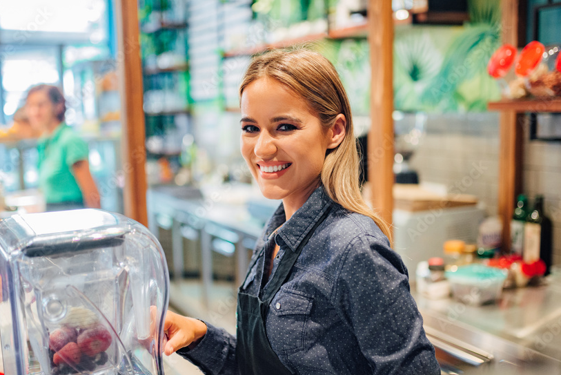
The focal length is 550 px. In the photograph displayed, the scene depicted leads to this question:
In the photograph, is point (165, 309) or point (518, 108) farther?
point (518, 108)

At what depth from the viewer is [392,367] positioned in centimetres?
106

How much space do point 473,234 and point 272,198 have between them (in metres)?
2.13

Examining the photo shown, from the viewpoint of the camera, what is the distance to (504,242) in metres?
2.99

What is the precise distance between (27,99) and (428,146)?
7.51ft

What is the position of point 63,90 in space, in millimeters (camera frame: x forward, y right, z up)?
(2283, -894, 400)

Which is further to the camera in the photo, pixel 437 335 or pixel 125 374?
pixel 437 335

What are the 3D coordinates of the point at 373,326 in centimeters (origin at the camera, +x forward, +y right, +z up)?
(108, 18, -27)

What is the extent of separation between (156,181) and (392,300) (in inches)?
196

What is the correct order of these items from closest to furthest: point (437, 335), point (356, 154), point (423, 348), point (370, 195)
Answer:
point (423, 348), point (356, 154), point (437, 335), point (370, 195)

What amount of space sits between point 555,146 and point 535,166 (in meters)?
0.16

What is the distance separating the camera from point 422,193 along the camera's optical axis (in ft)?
10.1

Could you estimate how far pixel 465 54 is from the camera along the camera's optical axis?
3.20m

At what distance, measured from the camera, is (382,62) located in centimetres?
263

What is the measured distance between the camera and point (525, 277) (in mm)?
2587

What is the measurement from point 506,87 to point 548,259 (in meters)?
0.91

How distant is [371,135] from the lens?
8.78 ft

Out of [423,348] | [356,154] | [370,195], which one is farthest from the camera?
[370,195]

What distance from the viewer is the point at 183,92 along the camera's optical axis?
6.45m

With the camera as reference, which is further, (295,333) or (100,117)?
(100,117)

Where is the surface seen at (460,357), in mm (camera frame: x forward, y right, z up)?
(2084, 680, -641)

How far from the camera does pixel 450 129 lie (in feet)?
10.8

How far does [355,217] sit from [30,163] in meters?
1.81
